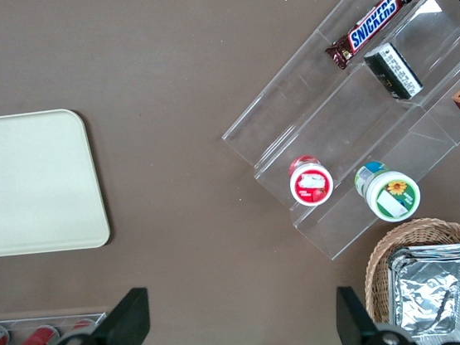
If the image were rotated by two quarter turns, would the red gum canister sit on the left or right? left
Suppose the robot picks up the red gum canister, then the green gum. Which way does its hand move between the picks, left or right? right
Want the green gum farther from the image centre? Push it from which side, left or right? left
